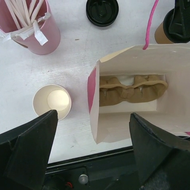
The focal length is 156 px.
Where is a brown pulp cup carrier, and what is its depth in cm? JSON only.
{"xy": [132, 89], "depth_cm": 40.9}
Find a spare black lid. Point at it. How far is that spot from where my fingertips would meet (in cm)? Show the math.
Where the fingertips would meet: pixel (92, 114), depth ≈ 14.9 cm
Spare black lid: pixel (102, 12), depth ≈ 43.5 cm
Forward = object depth − fingertip depth = 43.5 − 14.9 = 28.6 cm
Right of the fingertips ≈ 1.8 cm
Down from the fingertips ≈ -25.5 cm
Total distance = √(forward² + right² + down²) = √(28.6² + 1.8² + (-25.5)²) = 38.4 cm
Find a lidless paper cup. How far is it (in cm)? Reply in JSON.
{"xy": [52, 102], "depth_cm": 43.5}
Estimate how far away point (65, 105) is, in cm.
43.9
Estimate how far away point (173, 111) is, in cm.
39.1
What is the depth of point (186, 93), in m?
0.34
